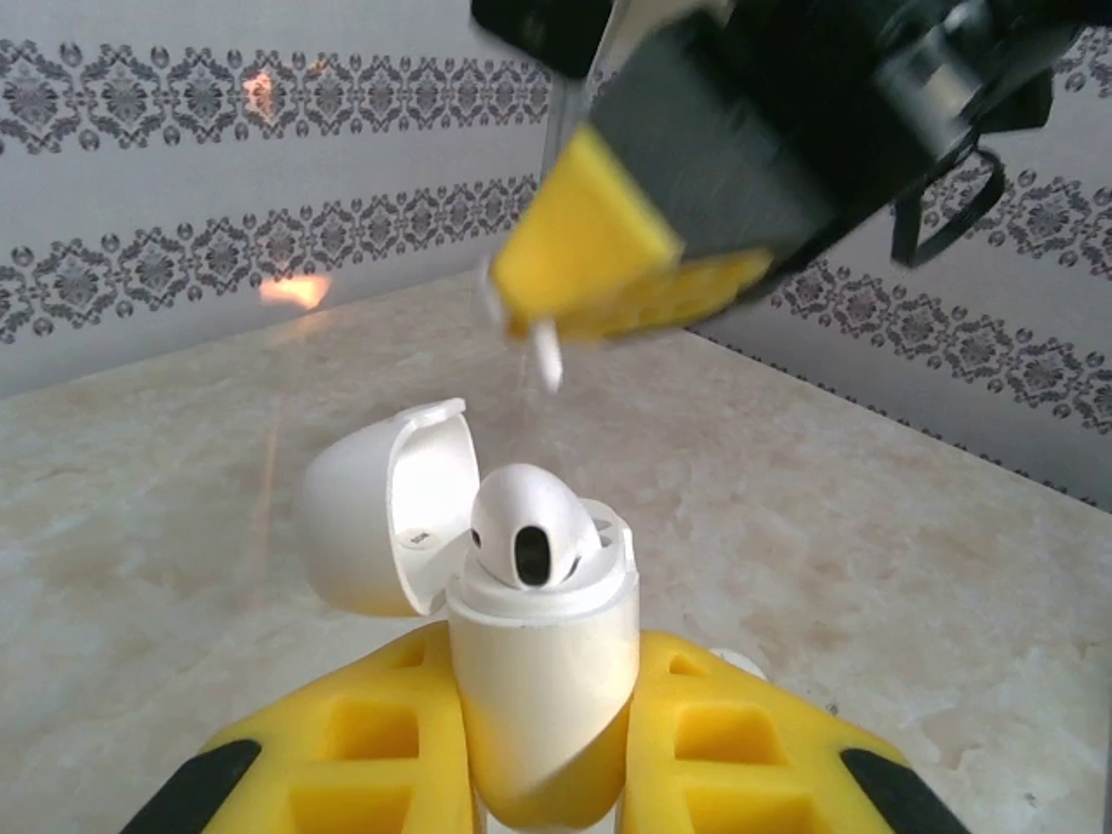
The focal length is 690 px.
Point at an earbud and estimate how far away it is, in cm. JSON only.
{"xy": [534, 530], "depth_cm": 6.8}
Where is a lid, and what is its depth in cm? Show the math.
Position in the image: (384, 499)
Endpoints: (372, 426), (411, 613)
Apparent size = sqrt((411 - 372)^2 + (613 - 426)^2) = 191 px
Real size: about 2.0 cm
Depth = focal length * real size / apparent size = 690 * 2.0 / 191 = 7.2 cm
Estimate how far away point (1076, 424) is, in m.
0.644
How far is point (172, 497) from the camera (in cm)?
44.6
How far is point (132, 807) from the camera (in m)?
0.287
